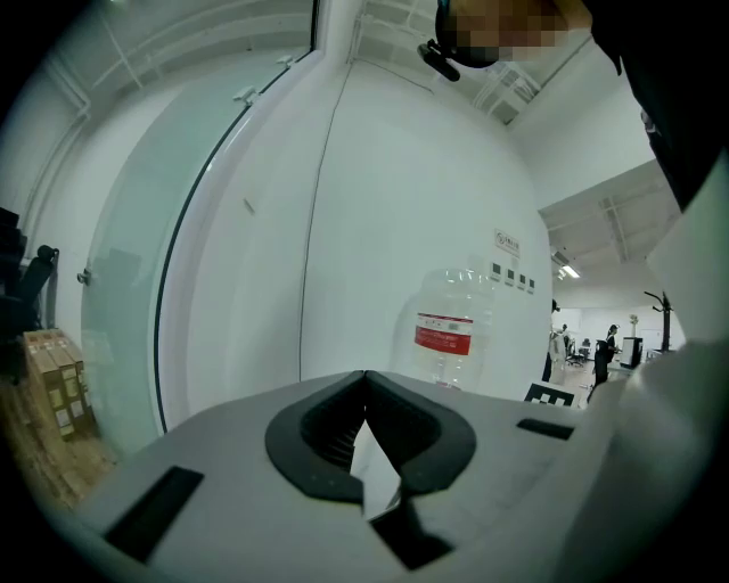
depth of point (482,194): 81.6 centimeters
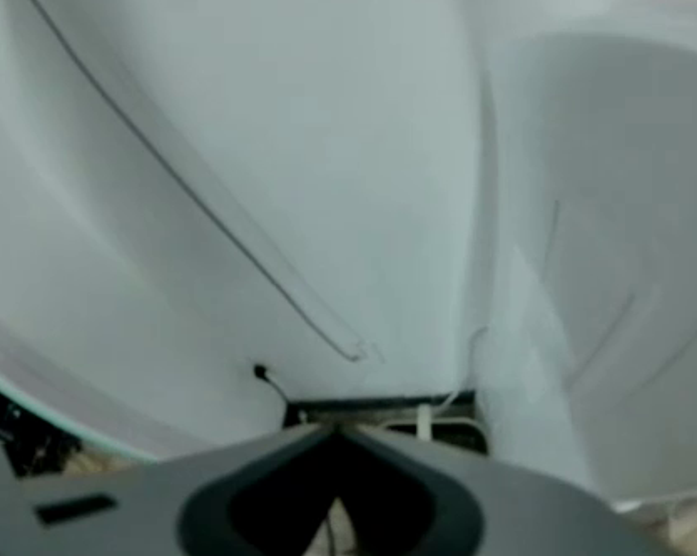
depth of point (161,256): 37.1 centimeters
